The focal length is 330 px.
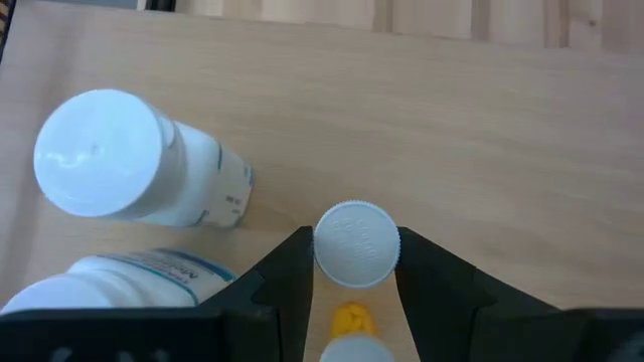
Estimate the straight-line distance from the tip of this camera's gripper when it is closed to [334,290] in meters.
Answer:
0.064

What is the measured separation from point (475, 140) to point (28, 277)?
0.248 meters

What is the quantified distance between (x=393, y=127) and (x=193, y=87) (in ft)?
0.371

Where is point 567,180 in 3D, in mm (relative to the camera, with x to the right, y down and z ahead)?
(125, -2, 166)

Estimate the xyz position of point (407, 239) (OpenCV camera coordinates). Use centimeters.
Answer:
(2.3, 1.6, 9.3)

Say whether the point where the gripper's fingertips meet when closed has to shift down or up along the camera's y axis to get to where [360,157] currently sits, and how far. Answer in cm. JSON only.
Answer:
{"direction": "up", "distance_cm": 3.3}

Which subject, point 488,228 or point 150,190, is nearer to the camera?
point 150,190

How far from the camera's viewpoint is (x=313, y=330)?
16.2cm

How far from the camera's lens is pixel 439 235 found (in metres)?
0.165

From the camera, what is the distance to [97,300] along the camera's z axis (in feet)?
0.296

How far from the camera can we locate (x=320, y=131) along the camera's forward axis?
17.5 centimetres

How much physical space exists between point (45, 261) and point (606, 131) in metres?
0.305

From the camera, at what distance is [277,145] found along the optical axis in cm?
17.5

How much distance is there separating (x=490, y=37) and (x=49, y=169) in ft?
1.226

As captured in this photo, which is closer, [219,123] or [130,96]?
[130,96]

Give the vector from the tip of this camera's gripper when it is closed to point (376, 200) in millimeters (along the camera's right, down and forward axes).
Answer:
(17, -11, 59)

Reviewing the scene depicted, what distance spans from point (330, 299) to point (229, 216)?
2.55 inches

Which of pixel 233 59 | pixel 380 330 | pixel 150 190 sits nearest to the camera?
pixel 150 190

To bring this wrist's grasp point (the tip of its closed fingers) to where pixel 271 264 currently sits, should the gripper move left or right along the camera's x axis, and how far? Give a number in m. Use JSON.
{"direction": "left", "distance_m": 0.023}

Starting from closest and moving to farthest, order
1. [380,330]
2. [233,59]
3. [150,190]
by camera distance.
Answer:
[150,190] < [380,330] < [233,59]

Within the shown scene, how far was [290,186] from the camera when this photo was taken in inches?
6.76

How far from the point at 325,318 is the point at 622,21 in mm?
413

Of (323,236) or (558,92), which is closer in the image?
(323,236)

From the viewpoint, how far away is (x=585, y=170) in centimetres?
16.7

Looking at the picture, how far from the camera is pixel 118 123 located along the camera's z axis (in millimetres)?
94

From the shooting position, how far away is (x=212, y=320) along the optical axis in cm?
3.4

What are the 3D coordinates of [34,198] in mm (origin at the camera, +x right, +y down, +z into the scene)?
(-160, 8, 177)
